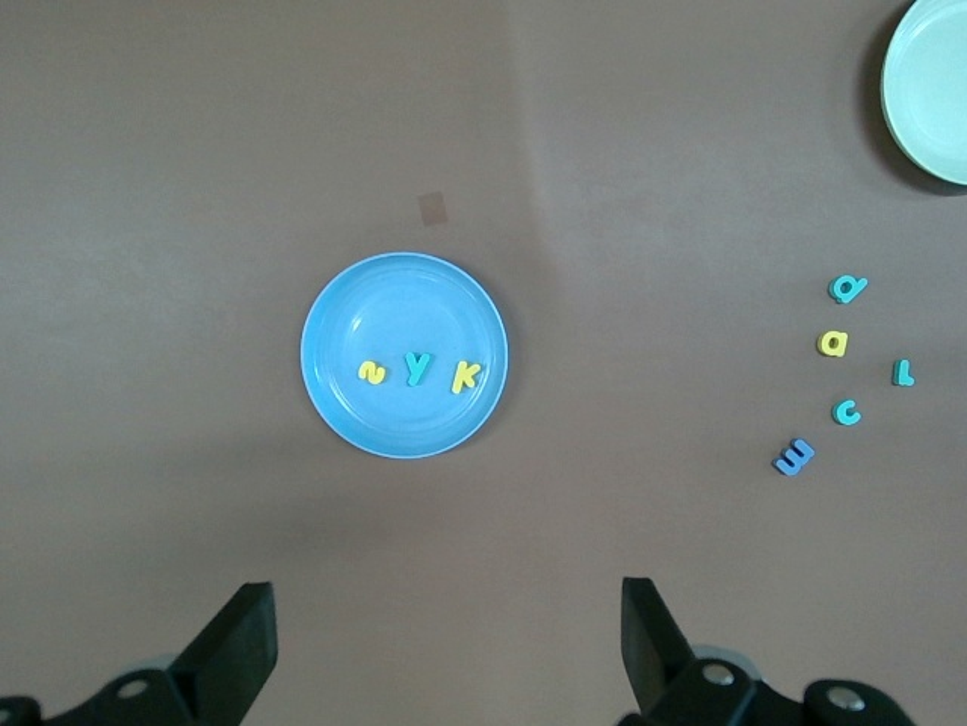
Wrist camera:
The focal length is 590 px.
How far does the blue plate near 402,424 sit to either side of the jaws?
76 millimetres to the left
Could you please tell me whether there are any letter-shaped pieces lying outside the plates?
Yes, several letter-shaped pieces are lying directly on the surface to the right.
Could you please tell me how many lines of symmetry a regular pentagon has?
A regular pentagon has five lines of symmetry.
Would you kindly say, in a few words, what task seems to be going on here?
Sorting or arranging toy letters, it seems.
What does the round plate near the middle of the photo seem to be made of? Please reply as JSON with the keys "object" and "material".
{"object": "plate", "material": "plastic"}
